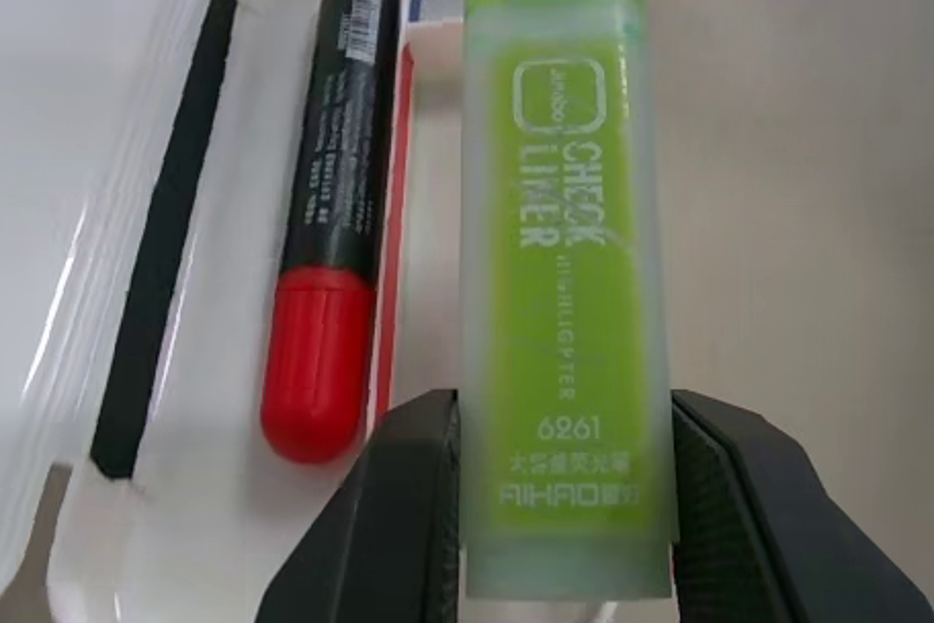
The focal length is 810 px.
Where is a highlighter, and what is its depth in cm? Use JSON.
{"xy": [566, 255], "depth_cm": 9.7}
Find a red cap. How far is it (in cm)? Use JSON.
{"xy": [316, 376], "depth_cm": 13.4}
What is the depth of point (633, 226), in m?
0.099
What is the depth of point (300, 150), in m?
0.164
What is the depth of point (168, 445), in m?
0.148
